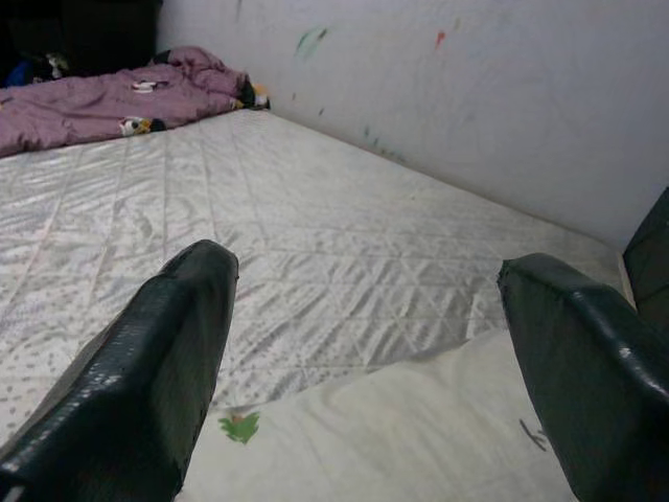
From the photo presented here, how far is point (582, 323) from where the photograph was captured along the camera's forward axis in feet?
0.23

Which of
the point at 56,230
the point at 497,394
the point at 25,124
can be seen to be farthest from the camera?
the point at 25,124

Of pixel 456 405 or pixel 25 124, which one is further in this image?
pixel 25 124

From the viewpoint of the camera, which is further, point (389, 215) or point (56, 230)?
point (389, 215)

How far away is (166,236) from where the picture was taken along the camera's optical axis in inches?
31.70

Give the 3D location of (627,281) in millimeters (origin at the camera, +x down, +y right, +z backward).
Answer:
(85, 710, -1033)

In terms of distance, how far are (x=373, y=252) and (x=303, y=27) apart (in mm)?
938

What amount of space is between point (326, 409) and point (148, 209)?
0.64 meters

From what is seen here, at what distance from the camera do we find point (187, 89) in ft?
4.86

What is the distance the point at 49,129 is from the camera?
102.8 cm

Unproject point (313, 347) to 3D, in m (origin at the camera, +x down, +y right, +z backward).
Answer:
(0.155, -0.037, -0.652)

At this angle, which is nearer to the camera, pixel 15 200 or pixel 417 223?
pixel 15 200

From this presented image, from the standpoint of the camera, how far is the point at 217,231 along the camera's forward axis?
0.85 metres

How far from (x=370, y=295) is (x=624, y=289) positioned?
2.154ft

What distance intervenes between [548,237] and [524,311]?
3.973 ft

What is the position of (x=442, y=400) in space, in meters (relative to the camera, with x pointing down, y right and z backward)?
(0.152, 0.105, -0.420)

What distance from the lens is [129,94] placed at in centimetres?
133.3

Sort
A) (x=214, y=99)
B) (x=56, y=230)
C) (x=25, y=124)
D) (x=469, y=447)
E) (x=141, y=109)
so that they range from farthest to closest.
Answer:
(x=214, y=99) > (x=141, y=109) > (x=25, y=124) > (x=56, y=230) > (x=469, y=447)

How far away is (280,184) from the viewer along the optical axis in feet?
3.62

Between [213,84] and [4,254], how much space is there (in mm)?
1044

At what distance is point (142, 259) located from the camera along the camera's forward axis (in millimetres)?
736

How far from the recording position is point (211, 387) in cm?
8.9

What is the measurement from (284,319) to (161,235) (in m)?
0.31
